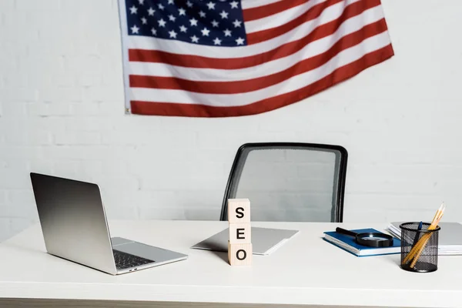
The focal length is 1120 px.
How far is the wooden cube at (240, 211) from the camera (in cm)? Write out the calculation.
Edge pixels: (240, 198), (240, 223)
Actual size ~ 5.6 cm
Apparent size = 223 - 198 = 25 px
Depth = focal length * actual size / apparent size = 1120 * 5.6 / 25 = 250.9 cm
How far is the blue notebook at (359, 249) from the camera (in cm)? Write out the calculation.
Edge pixels: (334, 244), (400, 239)
Actual size ~ 15.7 cm
Apparent size = sqrt((400 - 334)**2 + (244 - 239)**2) = 66 px
Depth = focal length * actual size / apparent size = 1120 * 15.7 / 66 = 266.4 cm
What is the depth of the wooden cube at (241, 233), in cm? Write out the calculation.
Edge pixels: (228, 233), (251, 233)
Actual size ~ 5.1 cm
Apparent size = 251 - 228 = 23 px
Depth = focal length * actual size / apparent size = 1120 * 5.1 / 23 = 248.3 cm
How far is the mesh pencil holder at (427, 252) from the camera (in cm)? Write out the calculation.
Edge pixels: (421, 221), (421, 272)
Actual size ~ 11.3 cm
Apparent size = 272 - 221 = 51 px
Depth = focal length * actual size / apparent size = 1120 * 11.3 / 51 = 248.2 cm
